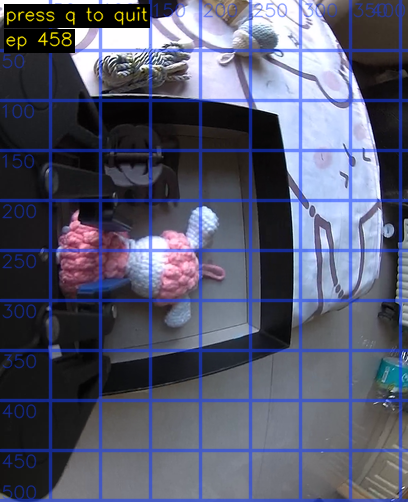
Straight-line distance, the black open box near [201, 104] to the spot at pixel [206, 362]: 0.194 m.
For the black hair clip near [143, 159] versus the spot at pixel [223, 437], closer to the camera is the black hair clip near [143, 159].
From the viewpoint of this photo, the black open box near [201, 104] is 0.160 m away.
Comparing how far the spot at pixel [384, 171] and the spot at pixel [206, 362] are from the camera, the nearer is the spot at pixel [206, 362].
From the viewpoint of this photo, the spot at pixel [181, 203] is 0.224 m away.
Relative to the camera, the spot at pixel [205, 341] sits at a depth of 0.226 m.
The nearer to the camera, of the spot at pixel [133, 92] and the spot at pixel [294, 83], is the spot at pixel [133, 92].
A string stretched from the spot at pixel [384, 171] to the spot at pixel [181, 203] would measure 0.722 m.
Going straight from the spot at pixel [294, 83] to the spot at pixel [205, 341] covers 0.350 m.
